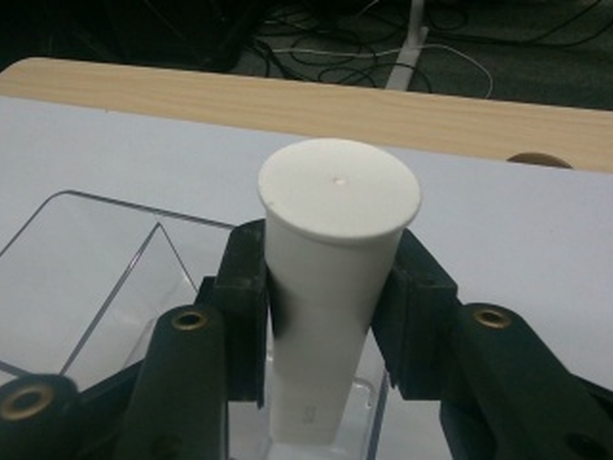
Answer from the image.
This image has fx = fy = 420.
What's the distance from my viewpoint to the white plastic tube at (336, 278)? The camera is 7.5 cm from the white plastic tube at (336, 278).
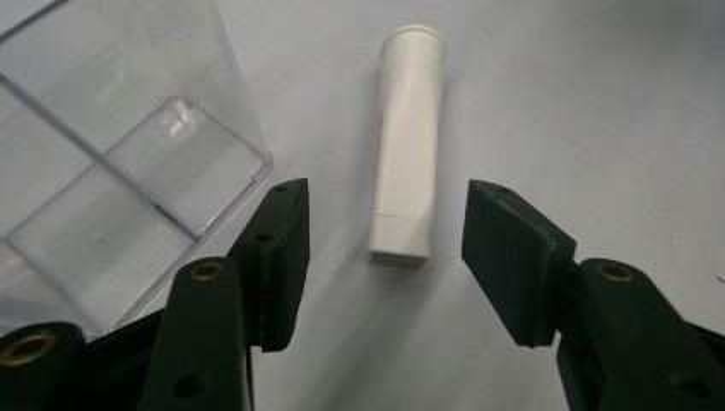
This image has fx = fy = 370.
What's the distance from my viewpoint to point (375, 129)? The camera is 15.2 cm from point (375, 129).
